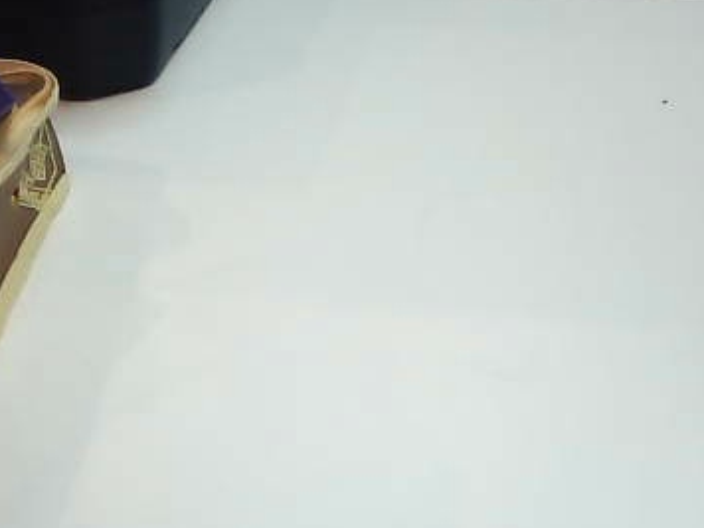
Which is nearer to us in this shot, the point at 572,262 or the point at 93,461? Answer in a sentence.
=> The nearer to the camera, of the point at 572,262 and the point at 93,461, is the point at 93,461.
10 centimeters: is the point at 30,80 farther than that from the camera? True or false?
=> True
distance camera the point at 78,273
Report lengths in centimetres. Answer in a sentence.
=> From the viewpoint of this photo, the point at 78,273 is 32 centimeters away.
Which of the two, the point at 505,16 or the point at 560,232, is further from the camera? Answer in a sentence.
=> Of the point at 505,16 and the point at 560,232, the one farther from the camera is the point at 505,16.
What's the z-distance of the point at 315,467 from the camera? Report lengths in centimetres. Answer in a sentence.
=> The estimated depth of the point at 315,467 from the camera is 26 centimeters.
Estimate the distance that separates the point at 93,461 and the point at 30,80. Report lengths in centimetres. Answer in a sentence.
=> The distance separating the point at 93,461 and the point at 30,80 is roughly 16 centimeters.
